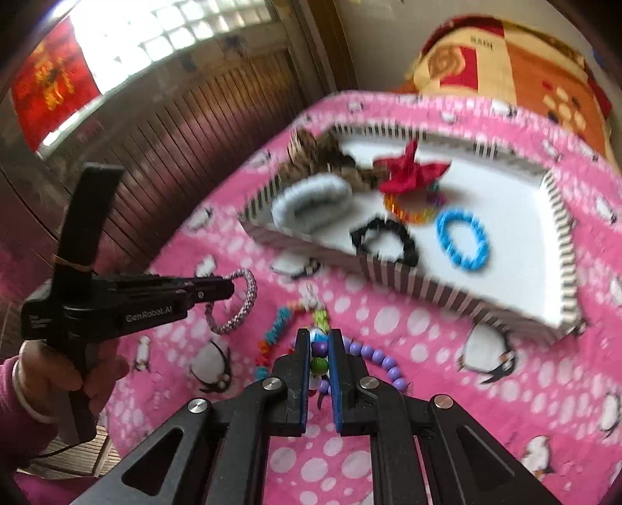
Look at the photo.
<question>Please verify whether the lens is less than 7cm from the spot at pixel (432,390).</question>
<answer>no</answer>
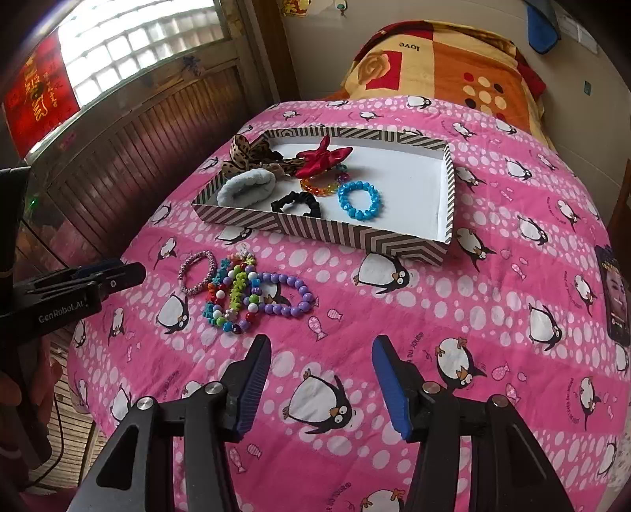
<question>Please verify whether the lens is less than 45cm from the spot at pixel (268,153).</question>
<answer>yes</answer>
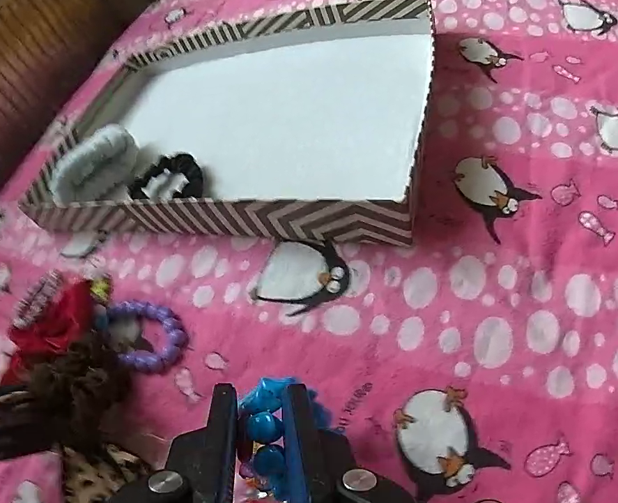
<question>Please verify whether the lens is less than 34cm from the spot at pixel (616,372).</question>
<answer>yes</answer>
